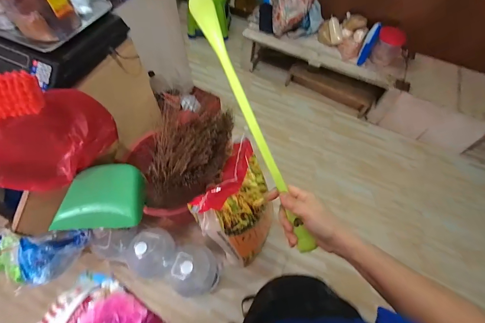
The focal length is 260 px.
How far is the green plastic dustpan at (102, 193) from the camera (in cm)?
70.7
